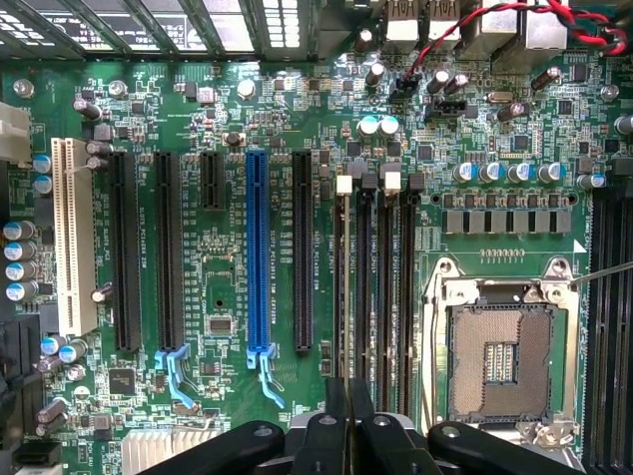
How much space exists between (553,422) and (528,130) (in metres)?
0.144

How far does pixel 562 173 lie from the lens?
0.181 metres

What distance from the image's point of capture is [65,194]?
169mm

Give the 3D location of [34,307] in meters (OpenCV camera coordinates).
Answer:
(-0.133, 0.033, 0.183)

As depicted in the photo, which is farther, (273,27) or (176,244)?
(176,244)

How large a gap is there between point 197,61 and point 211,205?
0.221ft

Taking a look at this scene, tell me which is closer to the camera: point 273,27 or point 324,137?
point 273,27

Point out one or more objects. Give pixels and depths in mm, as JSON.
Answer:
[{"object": "ram", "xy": [343, 298], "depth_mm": 186}, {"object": "open processor socket", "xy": [501, 361], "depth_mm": 190}]

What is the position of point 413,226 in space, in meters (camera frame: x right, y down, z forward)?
(0.046, -0.005, 0.184)

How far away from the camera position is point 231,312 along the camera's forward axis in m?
0.187

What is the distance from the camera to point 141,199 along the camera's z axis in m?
0.183

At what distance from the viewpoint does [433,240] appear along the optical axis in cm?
18.8

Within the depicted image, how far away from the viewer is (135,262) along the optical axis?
0.597 feet

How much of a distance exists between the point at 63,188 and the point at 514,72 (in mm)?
210

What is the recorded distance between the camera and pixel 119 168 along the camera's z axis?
175 millimetres

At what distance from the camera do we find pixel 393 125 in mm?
177

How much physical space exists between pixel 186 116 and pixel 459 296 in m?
0.155
